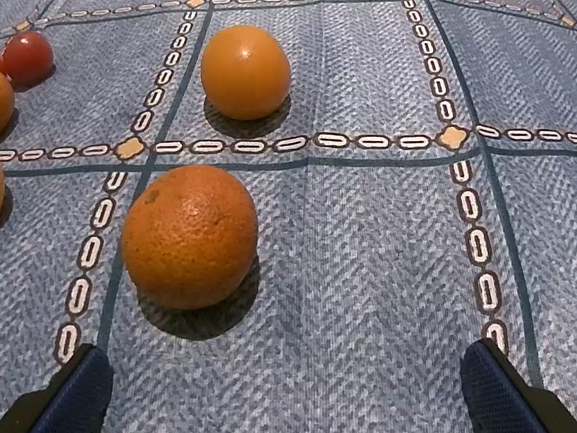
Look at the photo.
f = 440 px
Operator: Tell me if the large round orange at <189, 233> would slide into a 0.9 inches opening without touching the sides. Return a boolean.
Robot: False
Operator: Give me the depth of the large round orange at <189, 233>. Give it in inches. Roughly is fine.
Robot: 4
